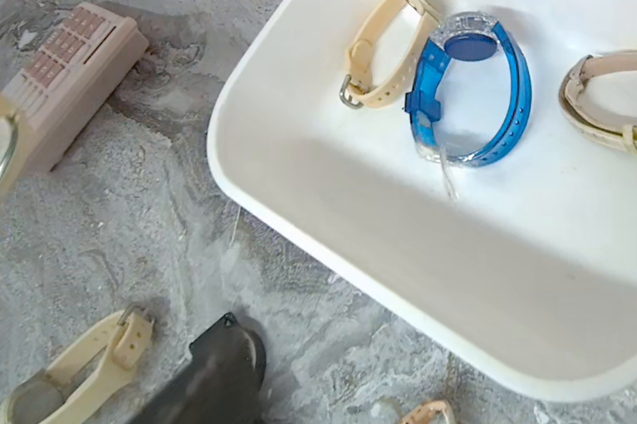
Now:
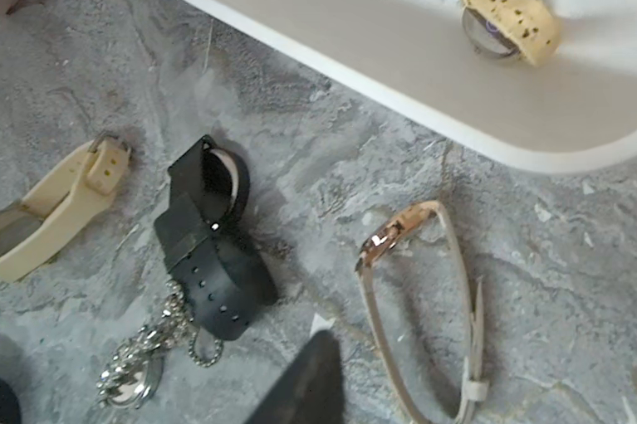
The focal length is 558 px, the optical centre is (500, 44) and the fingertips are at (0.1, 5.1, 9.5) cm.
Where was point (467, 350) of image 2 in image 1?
out of view
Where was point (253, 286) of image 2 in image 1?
out of view
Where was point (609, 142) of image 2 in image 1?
[596, 373]
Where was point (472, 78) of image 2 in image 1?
[476, 285]
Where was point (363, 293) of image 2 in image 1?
out of view
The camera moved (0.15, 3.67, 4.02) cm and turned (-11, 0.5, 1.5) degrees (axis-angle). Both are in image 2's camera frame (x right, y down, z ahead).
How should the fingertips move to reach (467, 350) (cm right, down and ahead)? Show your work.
Match in image 1: out of view, so can't triangulate
Depth by eye ≈ 20.6 cm
Right of the camera ≈ -1.2 cm
Down from the camera ≈ 10.6 cm
From the fingertips = (right, down, depth) - fingertips = (-1.2, 10.6, 20.6) - (0.1, 5.1, 9.5) = (-1.3, 5.5, 11.1) cm
Would closing now pinch that exact spot? no
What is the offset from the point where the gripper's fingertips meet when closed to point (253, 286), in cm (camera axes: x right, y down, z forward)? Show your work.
Match in image 1: out of view, so can't triangulate
Depth by eye ≈ 23.4 cm
Right of the camera ≈ -10.3 cm
Down from the camera ≈ 9.5 cm
From the fingertips = (right, down, depth) - fingertips = (-10.3, 9.5, 23.4) - (0.1, 5.1, 9.5) = (-10.4, 4.4, 13.9) cm
Would closing now pinch that exact spot? no
